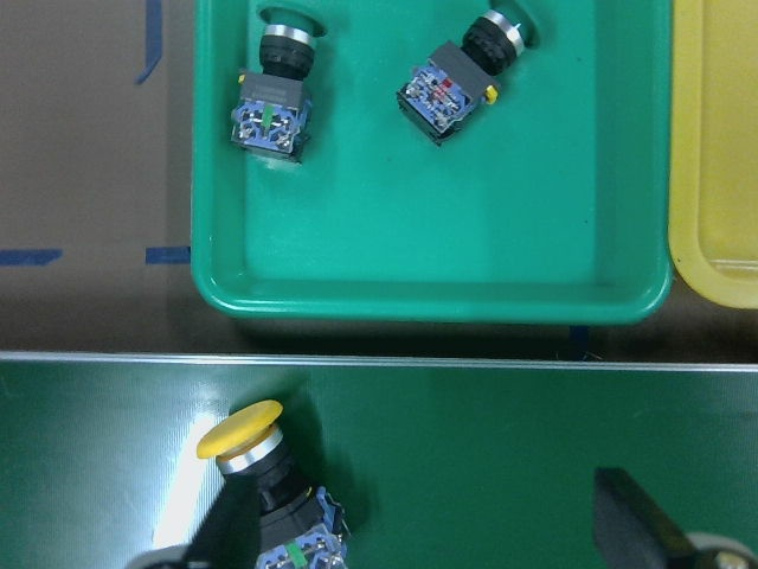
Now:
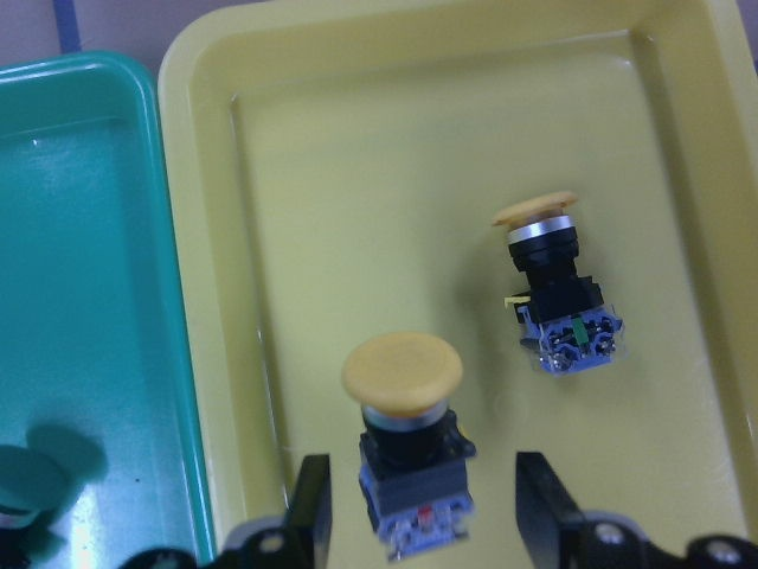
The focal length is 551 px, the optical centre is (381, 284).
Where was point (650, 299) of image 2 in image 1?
out of view
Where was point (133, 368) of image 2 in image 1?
out of view
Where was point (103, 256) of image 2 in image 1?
out of view
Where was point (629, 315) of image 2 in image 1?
out of view
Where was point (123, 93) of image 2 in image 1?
out of view
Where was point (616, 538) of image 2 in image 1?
on the gripper
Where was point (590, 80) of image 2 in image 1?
out of view
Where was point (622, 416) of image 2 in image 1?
out of view
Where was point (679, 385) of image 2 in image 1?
out of view
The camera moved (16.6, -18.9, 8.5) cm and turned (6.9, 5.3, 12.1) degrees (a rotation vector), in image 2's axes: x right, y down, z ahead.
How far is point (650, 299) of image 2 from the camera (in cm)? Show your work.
Same point in image 1: out of view, so can't triangulate
Depth by eye ≈ 25.8 cm
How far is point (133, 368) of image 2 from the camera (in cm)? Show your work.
Same point in image 1: out of view, so can't triangulate
Depth by eye ≈ 24.9 cm
